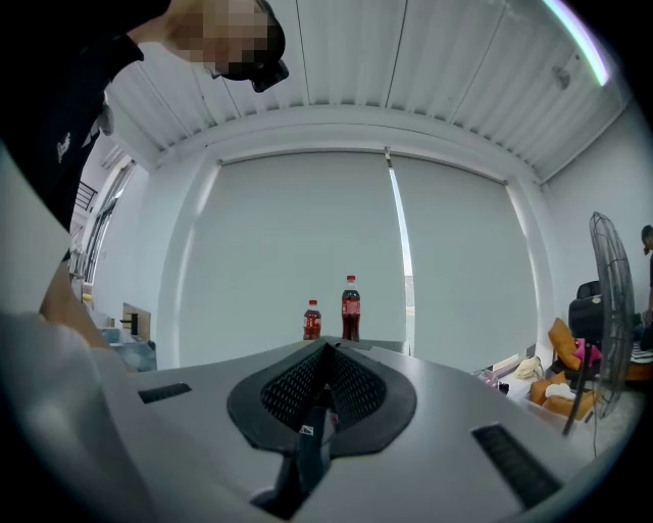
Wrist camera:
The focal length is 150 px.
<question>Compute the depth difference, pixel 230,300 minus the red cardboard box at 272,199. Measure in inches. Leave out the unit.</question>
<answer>not in this picture</answer>
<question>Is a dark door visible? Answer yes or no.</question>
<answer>no</answer>
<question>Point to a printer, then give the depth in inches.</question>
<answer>no printer in this image</answer>
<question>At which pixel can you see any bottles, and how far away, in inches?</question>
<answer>352,306, 18 inches</answer>
